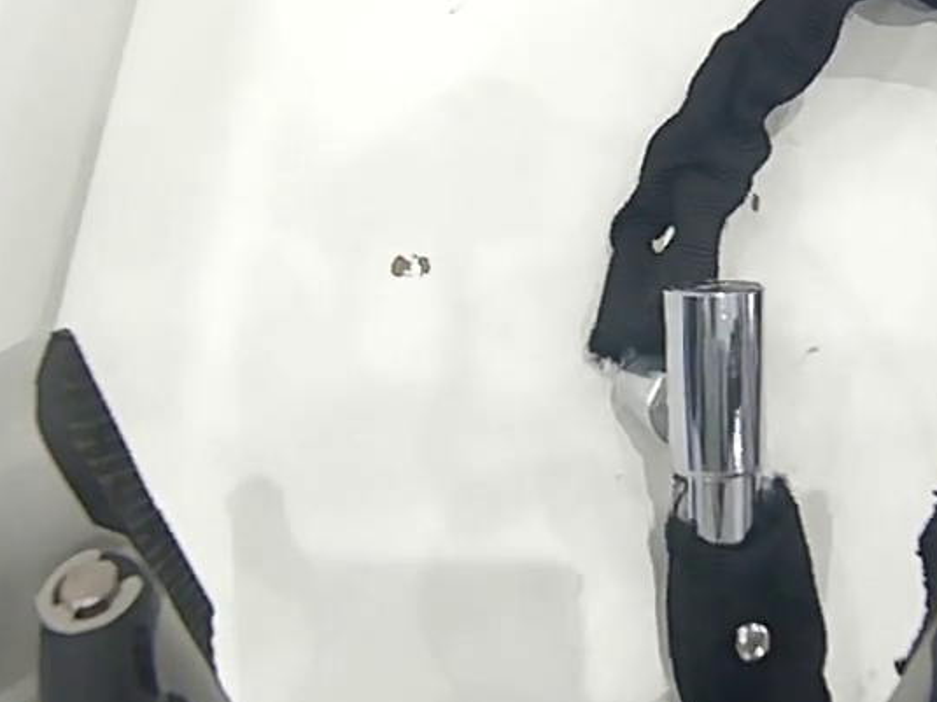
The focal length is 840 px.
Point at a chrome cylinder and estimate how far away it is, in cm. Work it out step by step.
Pixel: (711, 328)
Opposite edges: (711, 282), (711, 541)
Size in pixels = 541 − 282 = 259 px
True size ≈ 4.8 cm
Distance from the camera = focal length × true size ÷ size in pixels = 840 × 4.8 ÷ 259 = 15.6 cm
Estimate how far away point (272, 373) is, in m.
0.194
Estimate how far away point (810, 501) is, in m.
0.183
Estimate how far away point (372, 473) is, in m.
0.186
